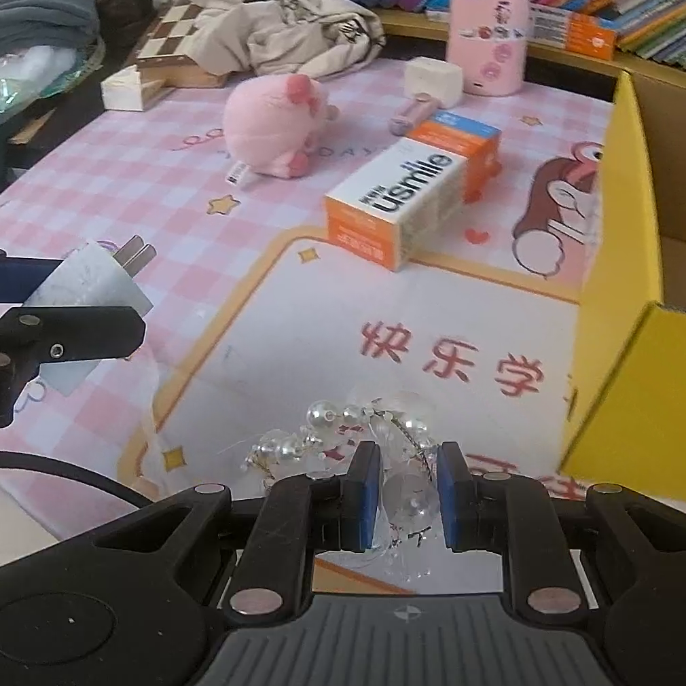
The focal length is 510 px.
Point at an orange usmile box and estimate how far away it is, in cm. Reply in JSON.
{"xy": [381, 213], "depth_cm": 29.3}
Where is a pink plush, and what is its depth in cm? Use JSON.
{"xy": [276, 115], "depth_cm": 34.6}
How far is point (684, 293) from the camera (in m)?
0.31
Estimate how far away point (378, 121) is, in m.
0.45
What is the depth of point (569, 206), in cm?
36.9
